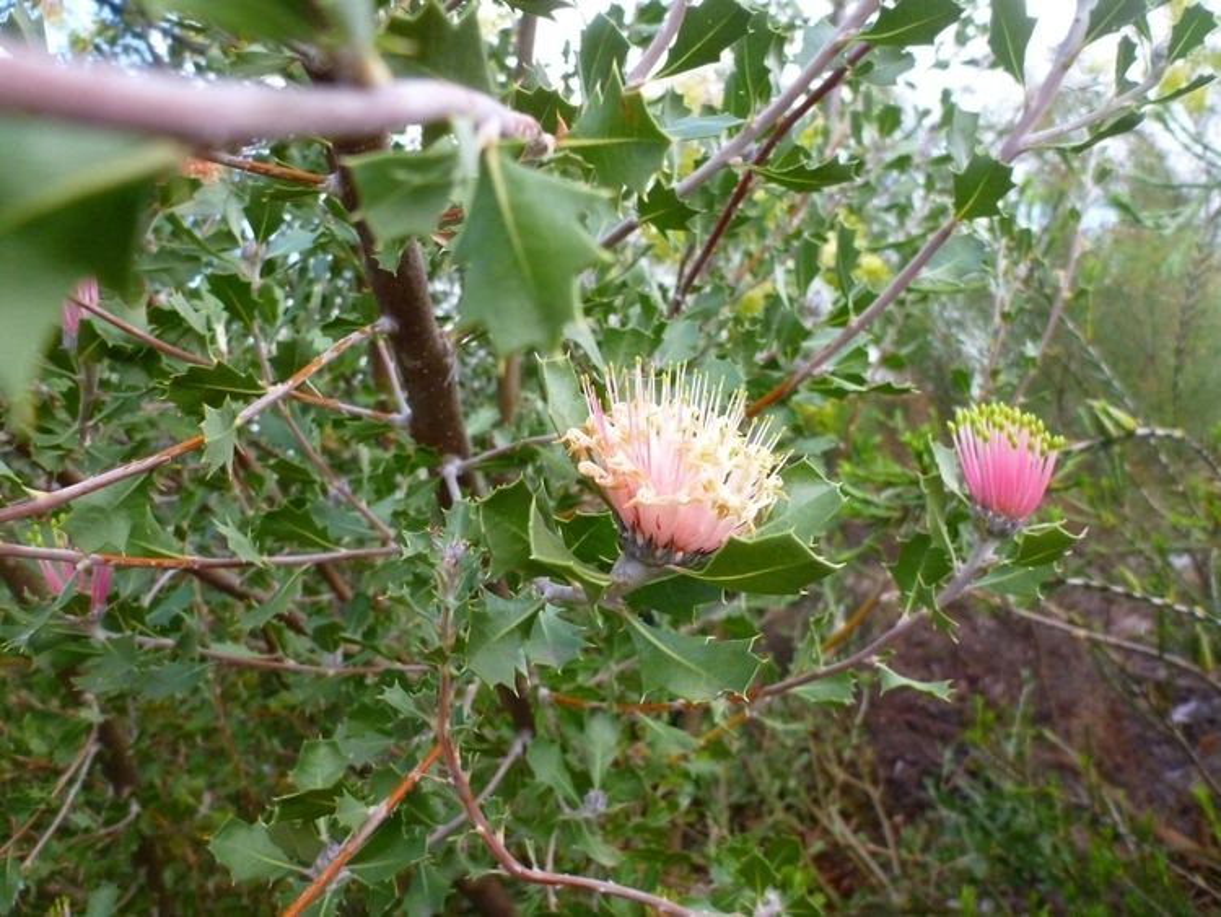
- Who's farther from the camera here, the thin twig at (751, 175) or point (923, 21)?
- the thin twig at (751, 175)
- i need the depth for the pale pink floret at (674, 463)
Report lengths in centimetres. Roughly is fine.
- ~41 centimetres
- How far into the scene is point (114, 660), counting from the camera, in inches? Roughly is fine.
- ~21 inches
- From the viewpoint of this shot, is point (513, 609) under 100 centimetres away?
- yes
